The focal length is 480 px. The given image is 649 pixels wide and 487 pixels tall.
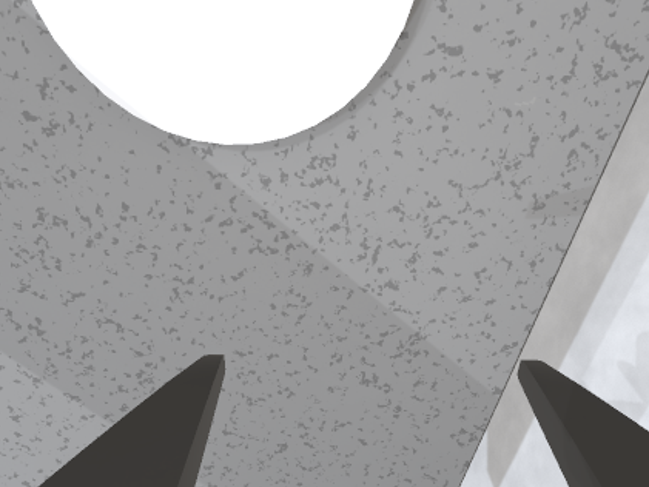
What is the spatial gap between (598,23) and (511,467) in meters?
0.53

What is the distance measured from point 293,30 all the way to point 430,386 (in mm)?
126

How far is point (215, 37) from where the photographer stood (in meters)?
0.12

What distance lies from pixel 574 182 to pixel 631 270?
1.083 feet

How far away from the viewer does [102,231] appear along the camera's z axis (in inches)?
5.71

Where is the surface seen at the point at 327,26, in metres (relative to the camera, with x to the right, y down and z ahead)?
(0.001, -0.054, 0.119)

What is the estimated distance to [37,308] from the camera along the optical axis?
6.13 inches

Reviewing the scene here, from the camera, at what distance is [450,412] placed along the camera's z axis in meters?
0.18

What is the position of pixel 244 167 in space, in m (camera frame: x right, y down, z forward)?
(-0.023, -0.022, 0.138)

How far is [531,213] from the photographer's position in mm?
145

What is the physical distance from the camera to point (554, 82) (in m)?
0.13

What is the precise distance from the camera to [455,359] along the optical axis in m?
0.17

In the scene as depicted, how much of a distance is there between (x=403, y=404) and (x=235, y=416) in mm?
63

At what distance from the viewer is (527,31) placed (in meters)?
0.12

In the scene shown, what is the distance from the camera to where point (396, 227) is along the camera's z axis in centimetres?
14.6

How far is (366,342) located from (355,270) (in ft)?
0.09

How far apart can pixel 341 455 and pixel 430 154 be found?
0.12 metres

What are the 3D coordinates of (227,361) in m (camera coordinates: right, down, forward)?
(-0.034, 0.041, 0.165)
